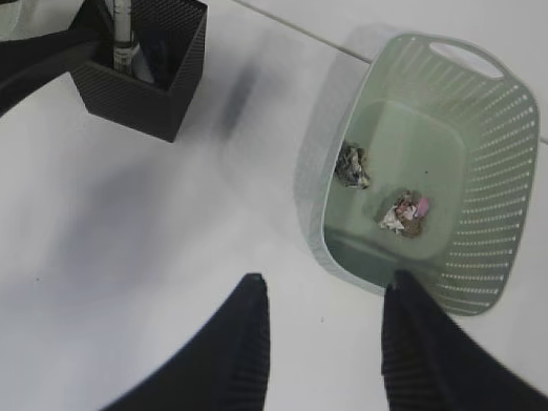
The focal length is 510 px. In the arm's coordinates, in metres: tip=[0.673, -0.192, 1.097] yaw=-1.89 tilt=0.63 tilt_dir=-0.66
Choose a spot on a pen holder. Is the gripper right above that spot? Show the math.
Pen holder: at (167, 19)
Spot straight below the gripper: (226, 272)
Gap right in the picture ≈ -0.051 m
Gap up in the picture ≈ 0.184 m
Picture right, in the arm's axes = (cos(yaw), sin(yaw)) = (cos(-1.89), sin(-1.89)) = (-0.314, -0.949)
Picture up, in the arm's axes = (-sin(yaw), cos(yaw)) = (0.949, -0.314)
Move = gap right × picture right + gap up × picture up = -0.051 × (-0.314, -0.949) + 0.184 × (0.949, -0.314) = (0.191, -0.009) m
New position = tip + move = (0.673, -0.192) + (0.191, -0.009) = (0.864, -0.201) m
Length of the move = √(0.191² + (-0.009)²) = 0.191 m
Lined up (within 0.02 m)? 0.191 ≥ 0.02, so no
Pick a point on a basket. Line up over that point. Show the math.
Basket: at (443, 120)
Spot straight below the gripper: (226, 272)
Gap right in the picture ≈ 0.203 m
Gap up in the picture ≈ 0.142 m
Picture right, in the arm's axes = (cos(yaw), sin(yaw)) = (cos(-1.89), sin(-1.89)) = (-0.314, -0.949)
Picture up, in the arm's axes = (-sin(yaw), cos(yaw)) = (0.949, -0.314)
Move = gap right × picture right + gap up × picture up = 0.203 × (-0.314, -0.949) + 0.142 × (0.949, -0.314) = (0.071, -0.237) m
New position = tip + move = (0.673, -0.192) + (0.071, -0.237) = (0.744, -0.429) m
Length of the move = √(0.071² + (-0.237)²) = 0.247 m
Lined up already (within 0.02 m)? 0.247 ≥ 0.02, so no
